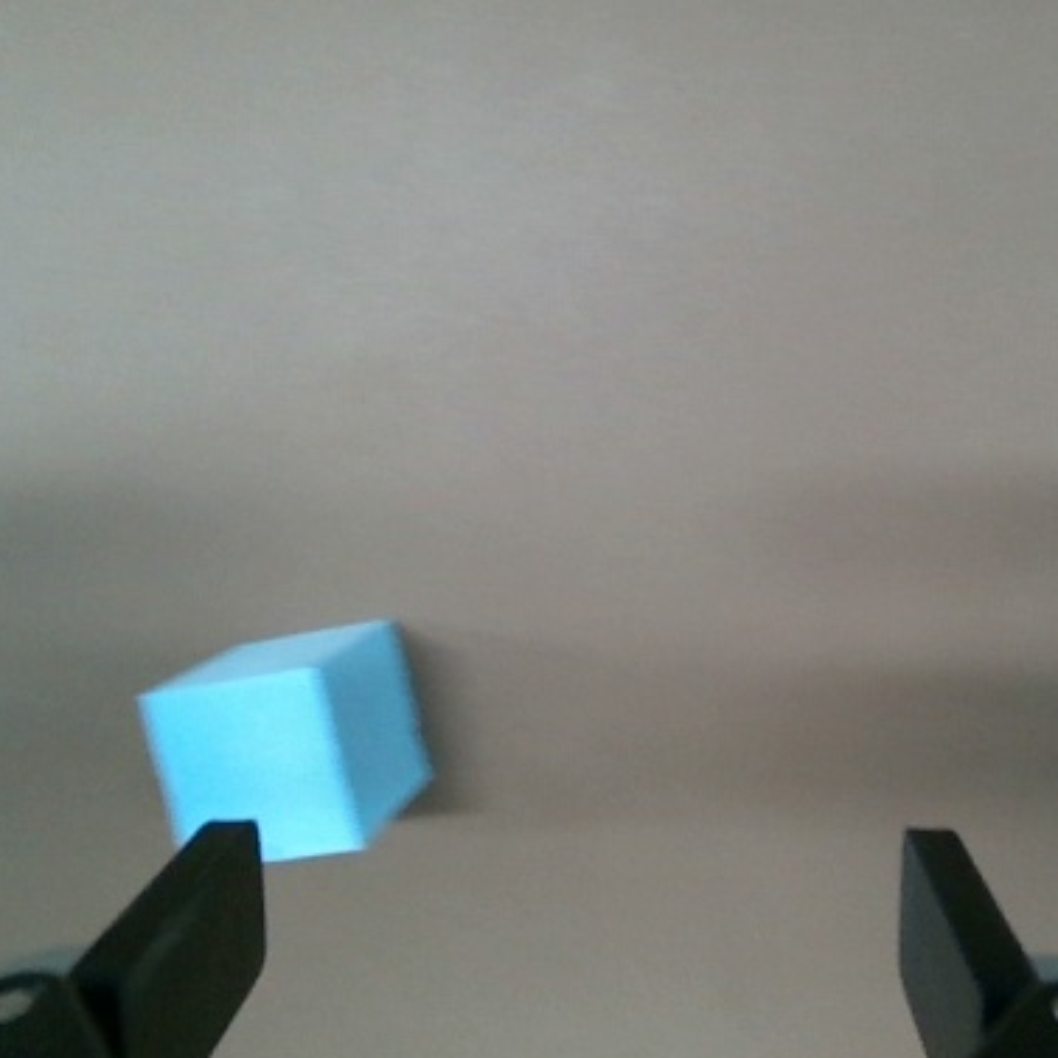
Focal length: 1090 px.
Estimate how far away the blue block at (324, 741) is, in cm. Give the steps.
True size ~ 8.3 cm
Edge pixels: (162, 779), (416, 720)
Size in pixels = sqrt((416 - 162)**2 + (779 - 720)**2) = 261 px
Distance = focal length * true size / size in pixels = 1090 * 8.3 / 261 = 34.7 cm
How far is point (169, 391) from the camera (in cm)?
39.5
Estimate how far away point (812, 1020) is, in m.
0.381
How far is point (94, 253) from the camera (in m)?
0.394
